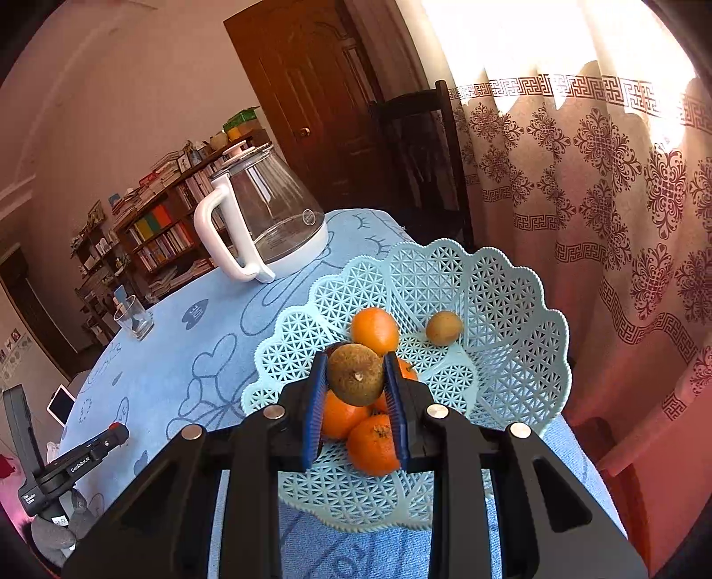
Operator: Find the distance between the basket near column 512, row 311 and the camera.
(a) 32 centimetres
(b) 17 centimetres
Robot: b
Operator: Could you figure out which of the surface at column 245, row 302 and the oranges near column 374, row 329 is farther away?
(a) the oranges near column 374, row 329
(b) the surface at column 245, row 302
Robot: b
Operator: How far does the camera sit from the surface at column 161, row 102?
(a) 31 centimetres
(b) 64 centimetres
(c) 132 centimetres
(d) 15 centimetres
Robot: c
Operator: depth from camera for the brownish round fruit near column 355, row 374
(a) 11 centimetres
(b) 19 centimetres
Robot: a
